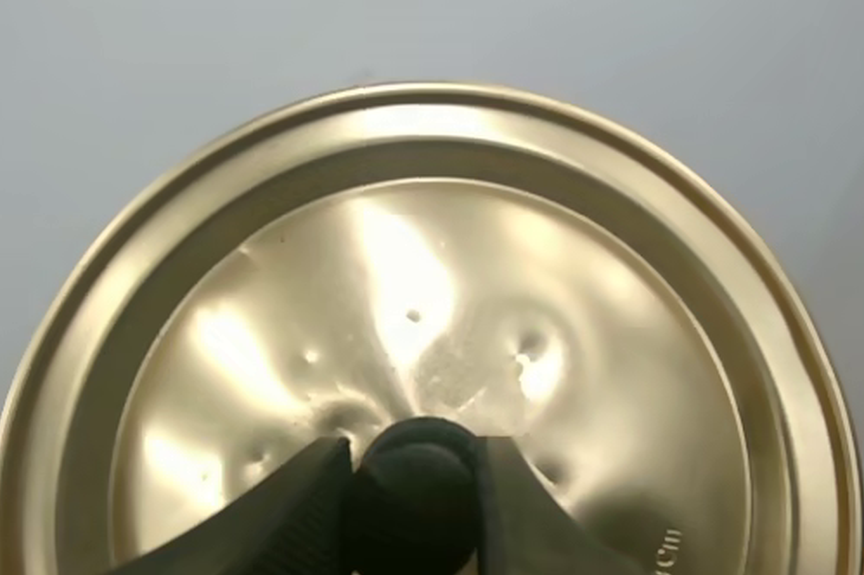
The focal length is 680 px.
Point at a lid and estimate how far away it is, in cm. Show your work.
Location: (483, 258)
Edges: (42, 326), (845, 417)
Size in pixels = √((845 − 42)² + (417 − 326)²) = 808 px
Actual size ≈ 16.5 cm
Distance = focal length × actual size / size in pixels = 680 × 16.5 / 808 = 13.9 cm
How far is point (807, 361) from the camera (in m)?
0.133
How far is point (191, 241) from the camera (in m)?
0.148
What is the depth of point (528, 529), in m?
0.081
